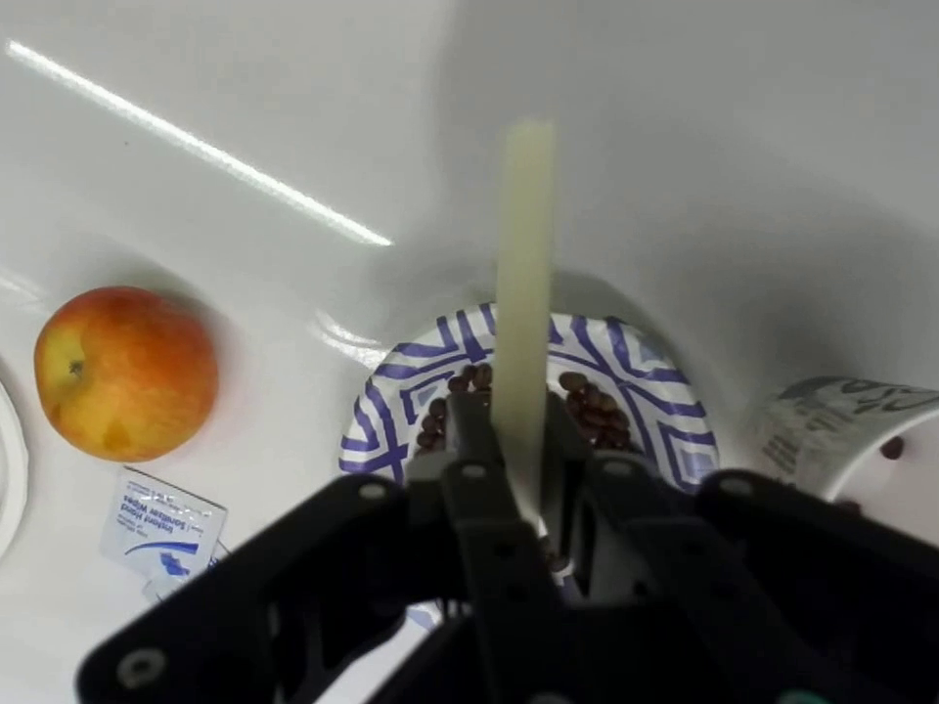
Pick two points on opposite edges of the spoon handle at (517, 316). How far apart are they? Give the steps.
True size ≈ 1.2 cm
Edge pixels: (496, 316), (549, 318)
Size in pixels = √((549 - 496)² + (318 - 316)²) = 53 px
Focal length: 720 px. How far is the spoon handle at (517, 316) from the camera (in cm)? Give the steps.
Depth = focal length · true size / size in pixels = 720 · 1.2 / 53 = 16.3 cm
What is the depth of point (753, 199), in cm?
29.4
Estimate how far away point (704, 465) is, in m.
0.28
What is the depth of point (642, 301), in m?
0.31
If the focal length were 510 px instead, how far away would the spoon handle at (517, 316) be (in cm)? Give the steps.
Depth = focal length · true size / size in pixels = 510 · 1.2 / 53 = 11.5 cm
